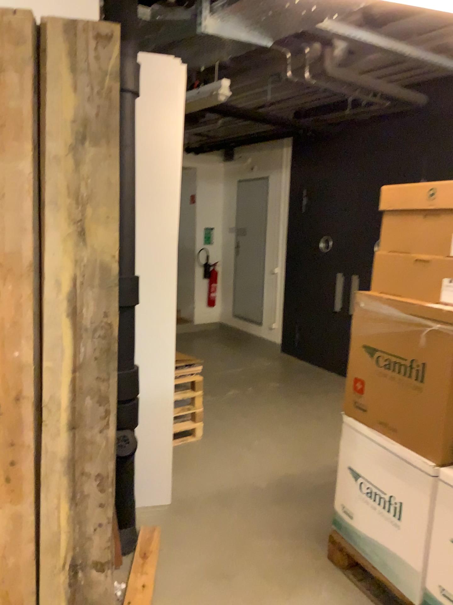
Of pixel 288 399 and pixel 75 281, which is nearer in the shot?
pixel 75 281

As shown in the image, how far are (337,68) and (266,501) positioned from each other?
138 inches

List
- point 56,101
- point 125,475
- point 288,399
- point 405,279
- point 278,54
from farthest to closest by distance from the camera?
point 288,399 > point 278,54 > point 125,475 > point 405,279 > point 56,101

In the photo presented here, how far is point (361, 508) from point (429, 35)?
287cm

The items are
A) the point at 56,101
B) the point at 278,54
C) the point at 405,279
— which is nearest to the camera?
the point at 56,101

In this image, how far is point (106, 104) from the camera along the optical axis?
78.1 inches

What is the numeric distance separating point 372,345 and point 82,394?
1307 mm

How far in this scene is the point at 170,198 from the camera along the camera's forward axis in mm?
2689

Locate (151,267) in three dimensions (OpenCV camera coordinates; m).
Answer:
(-0.39, -0.15, 2.60)

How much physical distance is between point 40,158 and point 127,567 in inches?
68.6

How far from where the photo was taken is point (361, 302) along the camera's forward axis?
242 cm

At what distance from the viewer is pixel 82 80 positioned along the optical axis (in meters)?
1.97

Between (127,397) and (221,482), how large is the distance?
1.18 meters

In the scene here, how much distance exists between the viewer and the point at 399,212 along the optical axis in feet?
7.72

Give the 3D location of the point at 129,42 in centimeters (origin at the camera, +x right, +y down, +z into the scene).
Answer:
(-45, -119, 236)

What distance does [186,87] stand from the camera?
13.2ft

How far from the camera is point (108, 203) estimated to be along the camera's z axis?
200cm

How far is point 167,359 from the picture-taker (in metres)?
2.82

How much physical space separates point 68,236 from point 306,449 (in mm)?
2680

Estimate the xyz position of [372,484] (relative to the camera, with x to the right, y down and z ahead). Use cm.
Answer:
(68, 87, 231)

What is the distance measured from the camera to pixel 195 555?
2.54m

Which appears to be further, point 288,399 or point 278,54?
point 288,399
